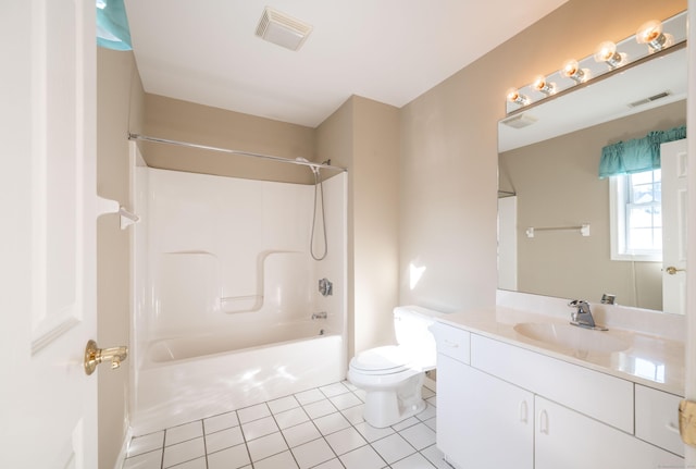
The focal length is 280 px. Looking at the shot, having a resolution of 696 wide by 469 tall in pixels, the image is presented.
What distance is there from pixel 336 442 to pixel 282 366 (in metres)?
0.72

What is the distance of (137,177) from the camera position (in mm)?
2033

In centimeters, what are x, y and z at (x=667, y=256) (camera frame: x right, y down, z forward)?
(139, 9, 120)

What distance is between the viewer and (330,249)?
2.82 metres

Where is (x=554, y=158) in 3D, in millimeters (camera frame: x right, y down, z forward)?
(1191, -440, 1590)

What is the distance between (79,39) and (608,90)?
207cm

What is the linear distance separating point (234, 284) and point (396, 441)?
1979 mm

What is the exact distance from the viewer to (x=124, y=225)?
4.86 ft

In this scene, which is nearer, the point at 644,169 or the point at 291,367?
the point at 644,169

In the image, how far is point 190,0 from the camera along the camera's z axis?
1.53 meters

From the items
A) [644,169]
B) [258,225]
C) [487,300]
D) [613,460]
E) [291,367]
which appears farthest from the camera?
[258,225]

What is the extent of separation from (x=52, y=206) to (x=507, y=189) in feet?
6.68

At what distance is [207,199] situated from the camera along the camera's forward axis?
106 inches

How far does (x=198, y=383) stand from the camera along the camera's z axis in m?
1.95

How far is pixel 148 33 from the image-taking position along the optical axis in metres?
1.78

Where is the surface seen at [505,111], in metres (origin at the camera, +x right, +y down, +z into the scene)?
(1.03, -0.80, 1.80)

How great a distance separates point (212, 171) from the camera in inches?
109

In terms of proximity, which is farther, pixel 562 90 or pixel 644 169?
pixel 562 90

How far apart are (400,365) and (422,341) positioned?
0.89ft

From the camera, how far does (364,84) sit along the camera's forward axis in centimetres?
231

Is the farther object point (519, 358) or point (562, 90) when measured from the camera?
point (562, 90)

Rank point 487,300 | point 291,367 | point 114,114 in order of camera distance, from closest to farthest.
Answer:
point 114,114, point 487,300, point 291,367

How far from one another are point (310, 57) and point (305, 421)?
2581mm
